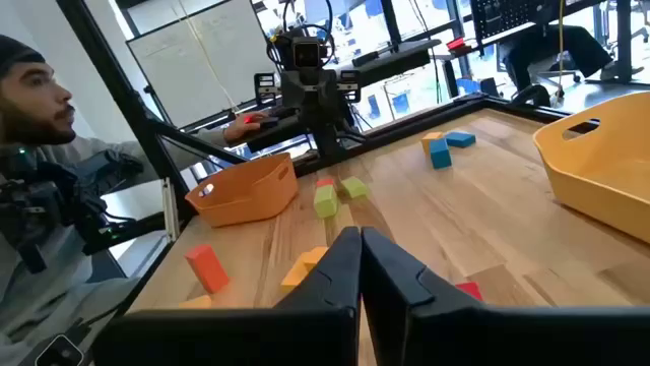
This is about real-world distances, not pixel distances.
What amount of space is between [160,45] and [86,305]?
3063 millimetres

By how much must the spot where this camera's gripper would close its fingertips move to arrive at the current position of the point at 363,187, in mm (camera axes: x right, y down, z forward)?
(40, -13, 453)

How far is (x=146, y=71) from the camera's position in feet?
10.009

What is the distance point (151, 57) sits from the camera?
3.009 m

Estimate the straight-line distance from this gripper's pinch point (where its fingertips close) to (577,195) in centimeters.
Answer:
31.0

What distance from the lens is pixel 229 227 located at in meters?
0.641

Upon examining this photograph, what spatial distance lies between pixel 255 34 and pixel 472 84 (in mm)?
1930

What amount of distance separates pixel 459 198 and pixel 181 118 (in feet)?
10.768

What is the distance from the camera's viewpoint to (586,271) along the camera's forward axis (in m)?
0.278

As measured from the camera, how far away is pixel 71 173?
0.693 meters

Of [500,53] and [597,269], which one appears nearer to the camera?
[597,269]

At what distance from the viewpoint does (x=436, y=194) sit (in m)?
0.483

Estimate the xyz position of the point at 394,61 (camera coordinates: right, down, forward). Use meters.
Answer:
(0.201, -0.401, 1.080)

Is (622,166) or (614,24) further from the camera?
(614,24)

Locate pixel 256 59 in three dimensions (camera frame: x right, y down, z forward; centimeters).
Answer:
(-69.9, -113.7, 300.9)

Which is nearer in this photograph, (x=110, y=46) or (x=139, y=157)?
(x=110, y=46)

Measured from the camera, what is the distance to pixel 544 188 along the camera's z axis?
404mm

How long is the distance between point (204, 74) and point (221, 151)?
8.774ft

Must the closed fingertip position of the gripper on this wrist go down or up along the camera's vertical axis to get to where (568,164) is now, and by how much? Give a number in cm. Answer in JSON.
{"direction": "up", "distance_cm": 4.1}

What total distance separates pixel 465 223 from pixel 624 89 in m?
3.235

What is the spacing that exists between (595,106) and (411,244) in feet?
0.834

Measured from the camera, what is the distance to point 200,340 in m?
0.036

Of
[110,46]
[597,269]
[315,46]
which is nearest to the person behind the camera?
[597,269]

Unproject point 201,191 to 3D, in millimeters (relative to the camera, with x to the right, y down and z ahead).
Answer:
(-279, 16, 700)

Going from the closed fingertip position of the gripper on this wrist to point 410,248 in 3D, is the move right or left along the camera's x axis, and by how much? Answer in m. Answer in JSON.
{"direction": "right", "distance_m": 0.081}

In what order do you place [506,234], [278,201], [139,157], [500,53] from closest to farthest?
[506,234]
[278,201]
[139,157]
[500,53]

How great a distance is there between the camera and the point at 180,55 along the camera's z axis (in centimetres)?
298.7
